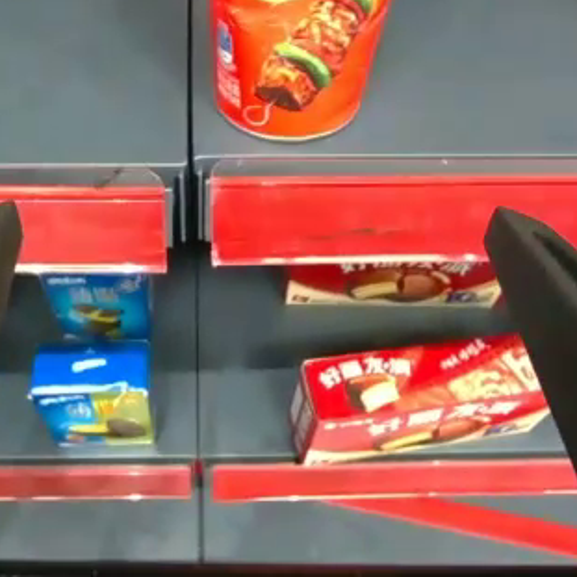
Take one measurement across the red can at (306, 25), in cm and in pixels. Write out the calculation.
Physical span ≈ 6.4 cm
Endpoints: (212, 25), (381, 25)
Span in the image = 381 − 212 = 169 px
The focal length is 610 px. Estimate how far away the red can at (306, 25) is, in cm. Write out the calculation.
Distance from the camera = focal length × physical span / span in the image = 610 × 6.4 / 169 = 23.1 cm
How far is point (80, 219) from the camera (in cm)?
25.4
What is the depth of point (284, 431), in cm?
56.8
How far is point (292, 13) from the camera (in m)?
0.214
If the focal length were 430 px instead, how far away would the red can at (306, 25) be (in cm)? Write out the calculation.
Distance from the camera = focal length × physical span / span in the image = 430 × 6.4 / 169 = 16.3 cm
